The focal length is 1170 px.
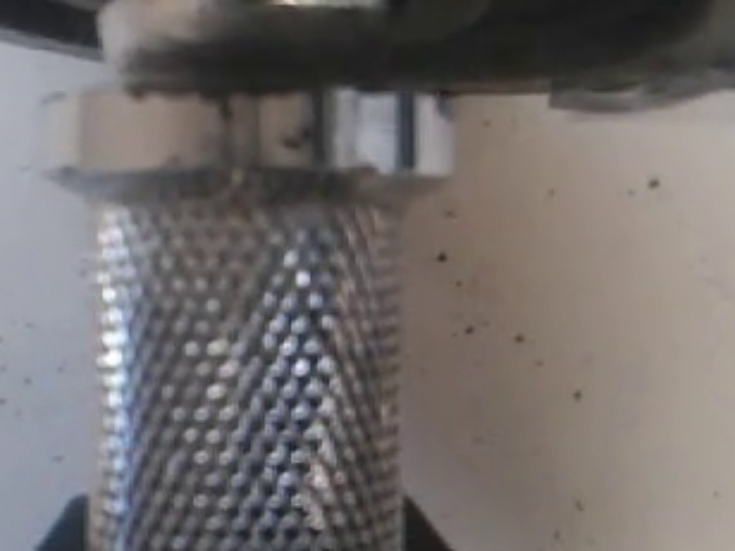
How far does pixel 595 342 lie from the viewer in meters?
0.142

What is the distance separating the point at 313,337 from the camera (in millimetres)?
82

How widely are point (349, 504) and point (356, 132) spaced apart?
0.026 meters

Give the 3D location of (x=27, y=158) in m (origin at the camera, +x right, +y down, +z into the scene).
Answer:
(-0.040, -0.014, 0.134)

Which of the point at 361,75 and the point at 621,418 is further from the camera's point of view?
the point at 621,418

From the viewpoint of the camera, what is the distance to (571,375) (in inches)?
5.57

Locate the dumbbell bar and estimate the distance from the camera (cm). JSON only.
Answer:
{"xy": [246, 394], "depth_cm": 8.1}

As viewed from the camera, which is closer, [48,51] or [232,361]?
[232,361]

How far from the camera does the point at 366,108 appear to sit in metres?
0.080

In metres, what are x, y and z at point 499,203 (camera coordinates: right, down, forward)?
(0.015, -0.008, 0.140)

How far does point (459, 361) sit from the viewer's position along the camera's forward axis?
5.51 inches

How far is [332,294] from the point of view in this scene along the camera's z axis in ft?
0.272

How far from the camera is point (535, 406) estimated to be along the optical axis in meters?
0.141

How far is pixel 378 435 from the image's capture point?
0.086 meters

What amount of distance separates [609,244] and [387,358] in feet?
0.201

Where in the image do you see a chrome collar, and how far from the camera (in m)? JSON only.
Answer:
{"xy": [251, 144], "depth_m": 0.079}

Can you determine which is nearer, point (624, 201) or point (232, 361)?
point (232, 361)
